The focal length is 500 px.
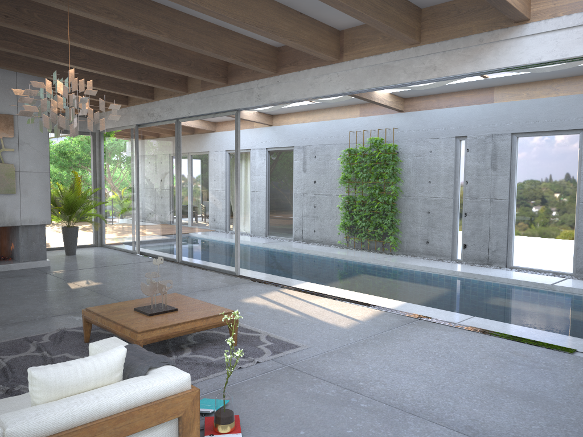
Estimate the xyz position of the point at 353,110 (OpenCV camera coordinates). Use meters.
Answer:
(1.46, -2.55, 11.86)

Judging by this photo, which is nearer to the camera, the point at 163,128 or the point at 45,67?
the point at 45,67

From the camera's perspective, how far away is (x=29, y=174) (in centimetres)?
889

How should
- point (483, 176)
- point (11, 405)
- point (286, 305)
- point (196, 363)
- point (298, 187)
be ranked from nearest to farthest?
point (11, 405), point (196, 363), point (286, 305), point (483, 176), point (298, 187)

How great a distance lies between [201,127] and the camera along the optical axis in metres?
9.00

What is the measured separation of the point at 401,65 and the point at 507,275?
458 centimetres

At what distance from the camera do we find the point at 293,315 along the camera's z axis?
5.99m

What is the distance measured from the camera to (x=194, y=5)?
4977 millimetres

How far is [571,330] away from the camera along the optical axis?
568 cm

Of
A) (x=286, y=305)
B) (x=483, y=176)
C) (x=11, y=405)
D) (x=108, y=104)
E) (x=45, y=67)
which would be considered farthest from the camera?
(x=108, y=104)

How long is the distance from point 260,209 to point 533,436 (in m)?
11.5

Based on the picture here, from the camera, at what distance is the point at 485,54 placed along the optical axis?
5134 mm

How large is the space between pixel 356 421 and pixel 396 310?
301 cm

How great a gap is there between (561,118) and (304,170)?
20.1 ft

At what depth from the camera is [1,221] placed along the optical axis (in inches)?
340

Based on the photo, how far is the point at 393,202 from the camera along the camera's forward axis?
10.9 meters

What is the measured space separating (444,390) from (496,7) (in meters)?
3.36

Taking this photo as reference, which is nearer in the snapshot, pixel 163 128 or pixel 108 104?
pixel 163 128

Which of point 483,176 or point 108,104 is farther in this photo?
point 108,104

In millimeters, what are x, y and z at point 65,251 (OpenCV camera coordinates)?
(-4714, 696, 10543)

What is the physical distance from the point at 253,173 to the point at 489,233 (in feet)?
23.1

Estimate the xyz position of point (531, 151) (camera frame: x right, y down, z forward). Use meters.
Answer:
(4.29, -1.20, 9.02)

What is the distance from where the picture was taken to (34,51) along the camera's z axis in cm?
719
